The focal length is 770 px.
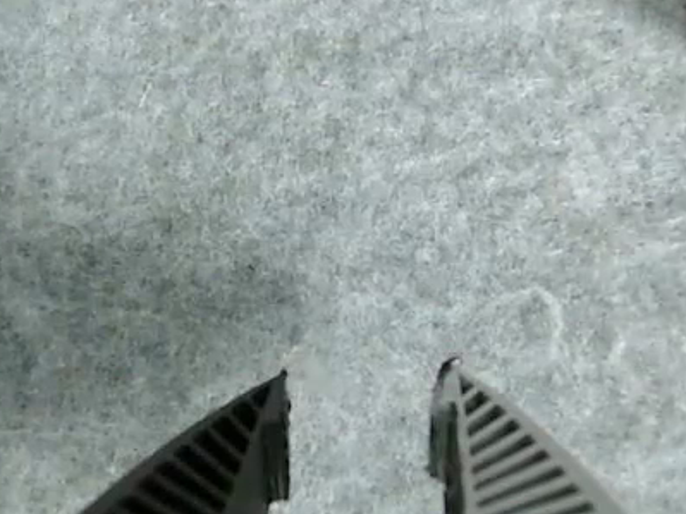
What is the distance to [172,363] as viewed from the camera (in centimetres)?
17.2

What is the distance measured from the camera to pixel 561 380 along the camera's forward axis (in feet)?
0.536

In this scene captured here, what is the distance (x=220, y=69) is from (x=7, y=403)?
0.090 metres

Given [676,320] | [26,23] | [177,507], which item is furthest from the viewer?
[26,23]

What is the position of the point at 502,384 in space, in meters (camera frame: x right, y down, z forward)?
(0.034, 0.027, 0.164)

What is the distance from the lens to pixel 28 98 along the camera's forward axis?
0.182 m

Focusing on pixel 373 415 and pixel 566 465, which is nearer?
pixel 566 465

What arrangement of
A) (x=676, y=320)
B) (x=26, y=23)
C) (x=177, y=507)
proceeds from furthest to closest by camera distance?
(x=26, y=23) → (x=676, y=320) → (x=177, y=507)

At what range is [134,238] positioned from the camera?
17.6 centimetres

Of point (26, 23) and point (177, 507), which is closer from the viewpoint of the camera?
point (177, 507)

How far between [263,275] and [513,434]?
0.078m

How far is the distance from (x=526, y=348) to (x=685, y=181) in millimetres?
48

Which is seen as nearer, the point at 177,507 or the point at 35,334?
the point at 177,507

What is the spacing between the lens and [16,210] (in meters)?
0.179

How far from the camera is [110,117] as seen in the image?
179 millimetres

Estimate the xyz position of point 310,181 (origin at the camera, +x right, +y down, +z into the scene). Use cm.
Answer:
(-0.7, -1.7, 17.3)

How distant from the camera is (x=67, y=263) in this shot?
0.579 ft

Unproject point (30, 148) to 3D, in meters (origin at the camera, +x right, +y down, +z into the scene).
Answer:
(-0.072, -0.025, 0.180)

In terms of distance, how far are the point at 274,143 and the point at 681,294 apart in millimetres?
93

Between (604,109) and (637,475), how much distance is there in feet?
0.252

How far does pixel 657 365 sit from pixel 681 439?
0.016m

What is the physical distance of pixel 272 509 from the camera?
0.166m

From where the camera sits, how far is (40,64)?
18.2 centimetres
